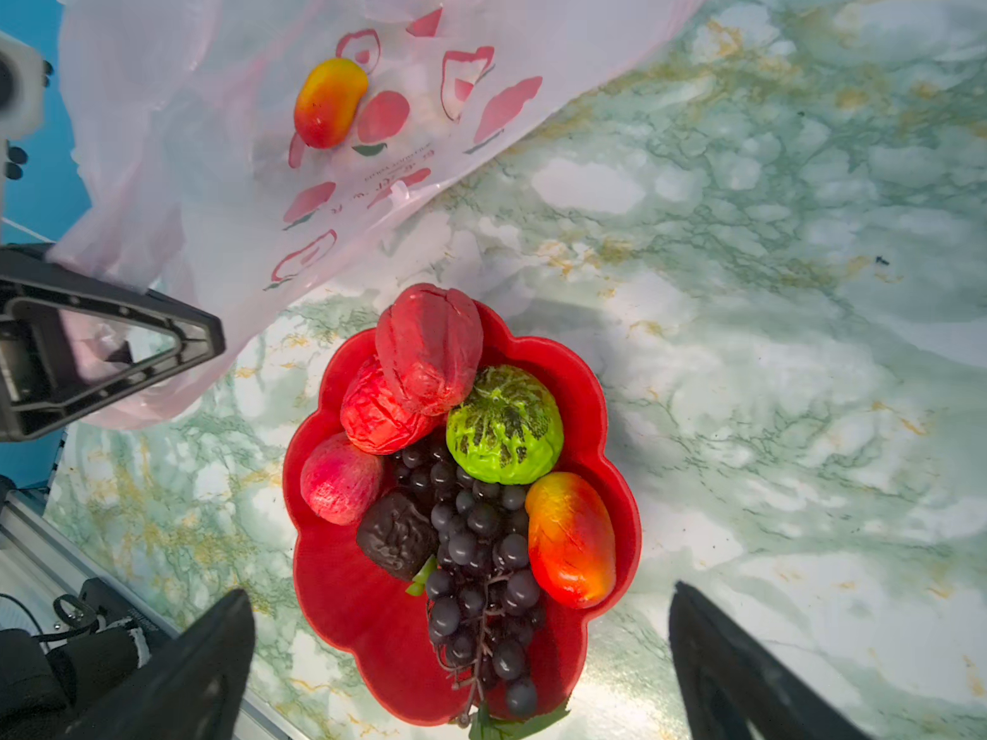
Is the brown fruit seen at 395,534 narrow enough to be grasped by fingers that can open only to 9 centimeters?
Yep
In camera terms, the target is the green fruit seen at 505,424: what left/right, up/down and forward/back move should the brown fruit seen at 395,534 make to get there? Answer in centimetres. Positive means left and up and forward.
-6.9, +7.4, -3.9
